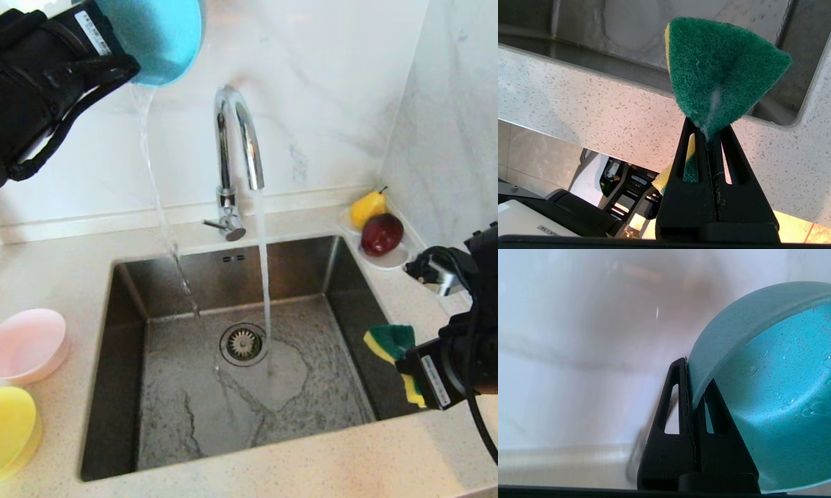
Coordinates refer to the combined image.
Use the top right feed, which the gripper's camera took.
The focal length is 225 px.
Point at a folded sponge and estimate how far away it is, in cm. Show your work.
Pixel: (722, 69)
Edges: (679, 17), (754, 105)
Size in the image = sqrt((754 - 679)^2 + (105 - 17)^2) = 116 px
Real size ≈ 5.1 cm
Depth = focal length * real size / size in the image = 225 * 5.1 / 116 = 9.9 cm
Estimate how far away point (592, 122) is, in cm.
29.1
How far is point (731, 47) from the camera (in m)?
0.099
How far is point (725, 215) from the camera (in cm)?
6.9
